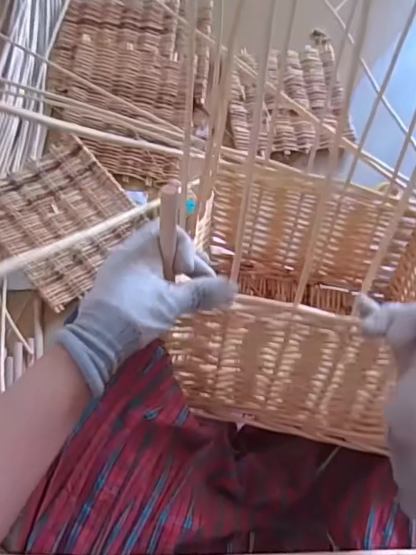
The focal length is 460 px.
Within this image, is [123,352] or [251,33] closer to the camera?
[123,352]

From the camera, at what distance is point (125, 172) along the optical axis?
96.7 centimetres

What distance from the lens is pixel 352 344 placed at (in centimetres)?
42.3

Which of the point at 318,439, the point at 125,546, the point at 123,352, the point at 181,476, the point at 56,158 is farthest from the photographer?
the point at 56,158

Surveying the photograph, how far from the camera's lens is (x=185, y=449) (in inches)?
17.59

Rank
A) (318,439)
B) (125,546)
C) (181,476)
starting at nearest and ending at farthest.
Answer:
(125,546) → (181,476) → (318,439)

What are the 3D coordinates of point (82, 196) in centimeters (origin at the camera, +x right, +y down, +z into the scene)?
(-25.0, -15.8, 93.1)

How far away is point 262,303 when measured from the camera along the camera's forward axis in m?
0.41

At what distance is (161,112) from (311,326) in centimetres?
74.7

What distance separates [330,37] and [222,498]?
105.5 centimetres

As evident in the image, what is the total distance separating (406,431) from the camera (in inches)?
12.27

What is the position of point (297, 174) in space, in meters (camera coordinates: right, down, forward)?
(0.116, -0.132, 0.612)

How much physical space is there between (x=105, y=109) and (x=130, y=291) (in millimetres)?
756

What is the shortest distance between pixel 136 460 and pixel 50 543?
9.8 centimetres

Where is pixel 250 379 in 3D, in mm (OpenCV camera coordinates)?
(45, 107, 470)

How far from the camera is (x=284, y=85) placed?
1.05 m

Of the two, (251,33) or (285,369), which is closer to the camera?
(285,369)

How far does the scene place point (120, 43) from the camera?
3.468 ft

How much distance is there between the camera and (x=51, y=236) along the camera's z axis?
900mm

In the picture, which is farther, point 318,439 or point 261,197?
point 261,197

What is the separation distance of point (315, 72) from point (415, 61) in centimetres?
25.1

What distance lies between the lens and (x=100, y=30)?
106.3 cm

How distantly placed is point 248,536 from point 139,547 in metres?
0.16
